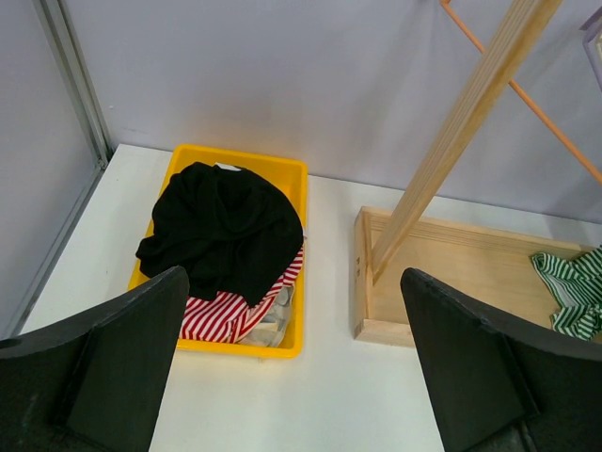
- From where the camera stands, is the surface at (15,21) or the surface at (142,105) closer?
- the surface at (15,21)
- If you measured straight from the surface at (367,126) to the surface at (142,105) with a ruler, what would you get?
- 40.5 centimetres
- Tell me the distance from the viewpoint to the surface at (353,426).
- 50.5 centimetres
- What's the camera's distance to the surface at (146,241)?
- 50.5 centimetres
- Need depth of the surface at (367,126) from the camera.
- 66.1 centimetres
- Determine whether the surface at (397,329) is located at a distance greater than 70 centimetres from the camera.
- nope
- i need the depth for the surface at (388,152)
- 70.9 centimetres
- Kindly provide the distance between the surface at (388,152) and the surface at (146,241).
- 46.3 centimetres
